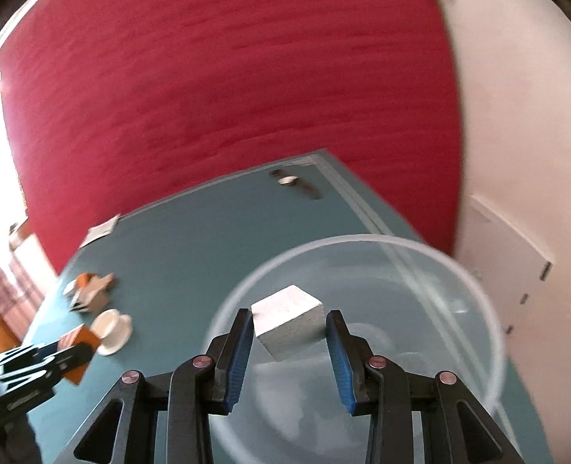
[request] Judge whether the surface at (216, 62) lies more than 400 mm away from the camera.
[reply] Yes.
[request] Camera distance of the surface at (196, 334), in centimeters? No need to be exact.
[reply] 22 cm.
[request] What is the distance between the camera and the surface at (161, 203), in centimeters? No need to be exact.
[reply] 60 cm.
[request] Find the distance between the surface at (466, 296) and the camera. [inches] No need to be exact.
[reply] 6 in.
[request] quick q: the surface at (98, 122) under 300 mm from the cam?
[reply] No.
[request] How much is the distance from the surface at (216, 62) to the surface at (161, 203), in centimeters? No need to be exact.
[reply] 40 cm.
